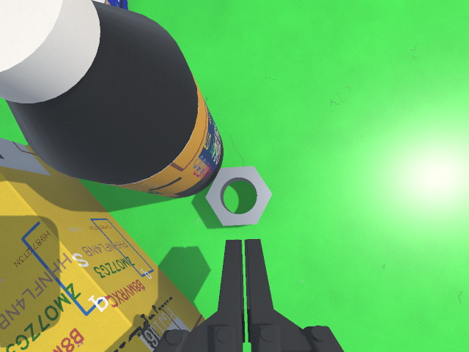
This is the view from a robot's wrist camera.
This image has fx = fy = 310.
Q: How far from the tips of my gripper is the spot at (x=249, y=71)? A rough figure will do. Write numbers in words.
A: Five inches
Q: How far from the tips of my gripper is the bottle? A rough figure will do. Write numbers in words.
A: Four inches
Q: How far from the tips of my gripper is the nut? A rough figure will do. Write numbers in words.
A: Two inches
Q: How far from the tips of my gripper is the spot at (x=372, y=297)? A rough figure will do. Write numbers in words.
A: Four inches
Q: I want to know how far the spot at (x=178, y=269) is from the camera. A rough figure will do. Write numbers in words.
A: Seven inches
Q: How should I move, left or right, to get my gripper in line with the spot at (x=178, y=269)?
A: Left
